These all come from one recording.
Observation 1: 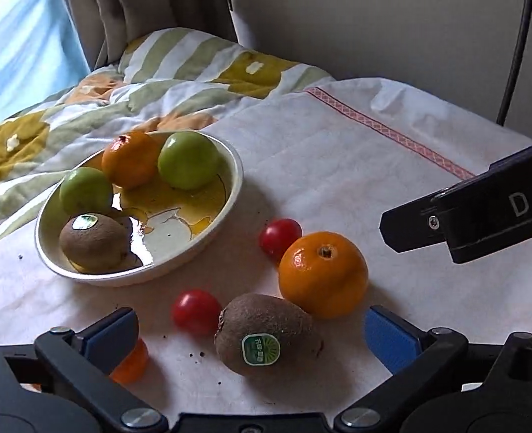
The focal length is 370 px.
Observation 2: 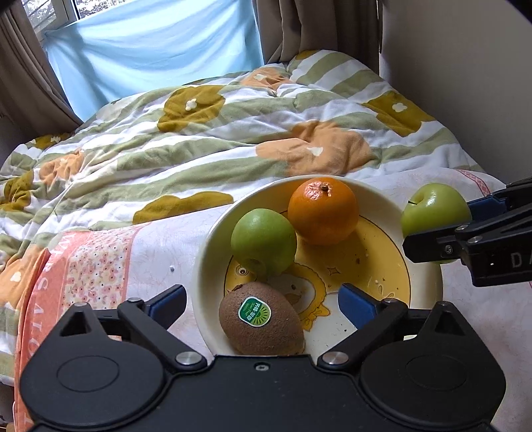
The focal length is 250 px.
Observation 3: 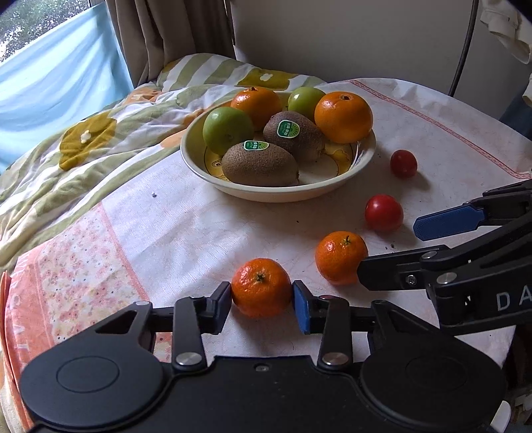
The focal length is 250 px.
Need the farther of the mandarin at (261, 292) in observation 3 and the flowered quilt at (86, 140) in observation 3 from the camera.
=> From the camera's viewpoint, the farther of the mandarin at (261, 292) in observation 3 and the flowered quilt at (86, 140) in observation 3 is the flowered quilt.
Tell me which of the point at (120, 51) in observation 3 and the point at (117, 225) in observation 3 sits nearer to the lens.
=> When the point at (120, 51) in observation 3 and the point at (117, 225) in observation 3 are compared by distance to the camera, the closer is the point at (117, 225) in observation 3.
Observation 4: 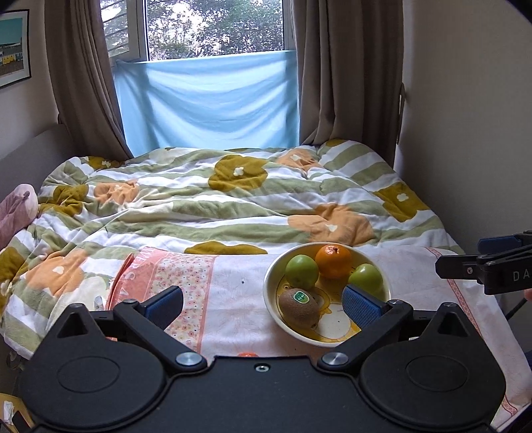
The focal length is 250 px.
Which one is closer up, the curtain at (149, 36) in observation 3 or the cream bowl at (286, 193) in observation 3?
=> When the curtain at (149, 36) in observation 3 and the cream bowl at (286, 193) in observation 3 are compared by distance to the camera, the closer is the cream bowl.
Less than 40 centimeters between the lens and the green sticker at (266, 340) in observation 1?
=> yes
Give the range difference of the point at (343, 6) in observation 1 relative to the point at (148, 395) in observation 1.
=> With the point at (148, 395) in observation 1 set to zero depth, the point at (343, 6) in observation 1 sits at 73.1 centimeters.
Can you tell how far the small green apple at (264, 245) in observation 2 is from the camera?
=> Along the camera's viewing axis, the small green apple at (264, 245) in observation 2 is 18.4 centimeters out.
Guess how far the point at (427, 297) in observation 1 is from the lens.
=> Measured from the camera, the point at (427, 297) in observation 1 is 24.0 centimeters away.
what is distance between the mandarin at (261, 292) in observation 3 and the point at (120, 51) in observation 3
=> A string stretched from the mandarin at (261, 292) in observation 3 to the point at (120, 51) in observation 3 would measure 139.8 centimeters.
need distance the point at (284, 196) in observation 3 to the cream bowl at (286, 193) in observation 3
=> The actual distance between the point at (284, 196) in observation 3 and the cream bowl at (286, 193) in observation 3 is close to 0.9 centimeters.
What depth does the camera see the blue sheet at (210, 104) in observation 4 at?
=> In camera coordinates, the blue sheet at (210, 104) in observation 4 has a depth of 137.3 centimeters.
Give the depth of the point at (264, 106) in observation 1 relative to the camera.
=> The camera sees the point at (264, 106) in observation 1 at a depth of 46.7 centimeters.
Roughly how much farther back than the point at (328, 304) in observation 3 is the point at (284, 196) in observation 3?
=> The point at (284, 196) in observation 3 is farther from the camera than the point at (328, 304) in observation 3 by 8.7 centimeters.
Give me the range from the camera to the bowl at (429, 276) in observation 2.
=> Seen from the camera, the bowl at (429, 276) in observation 2 lies at a depth of 16.4 centimeters.
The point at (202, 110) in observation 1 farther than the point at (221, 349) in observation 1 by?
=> The point at (202, 110) in observation 1 is farther from the camera than the point at (221, 349) in observation 1 by 61.0 centimeters.
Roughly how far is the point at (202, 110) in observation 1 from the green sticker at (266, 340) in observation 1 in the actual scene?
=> The direct distance between the point at (202, 110) in observation 1 and the green sticker at (266, 340) in observation 1 works out to 70.6 centimeters.
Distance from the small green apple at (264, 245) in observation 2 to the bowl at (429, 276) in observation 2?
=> The actual distance between the bowl at (429, 276) in observation 2 and the small green apple at (264, 245) in observation 2 is close to 13.7 centimeters.
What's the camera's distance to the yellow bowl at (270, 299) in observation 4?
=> The yellow bowl at (270, 299) in observation 4 has a depth from the camera of 35.1 centimeters.
